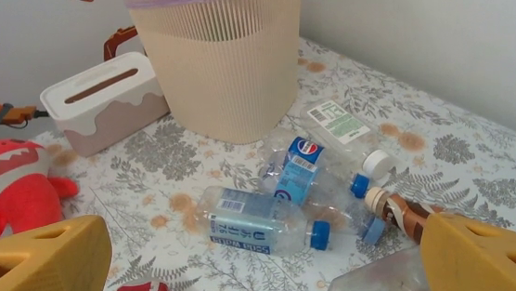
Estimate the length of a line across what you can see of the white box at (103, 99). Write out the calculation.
True size: about 14.6 cm
Endpoints: (89, 68), (122, 139)
Size in the image = sqrt((122 - 89)^2 + (139 - 68)^2) = 78 px
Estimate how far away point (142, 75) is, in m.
0.637
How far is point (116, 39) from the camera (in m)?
0.776
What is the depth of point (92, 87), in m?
0.624
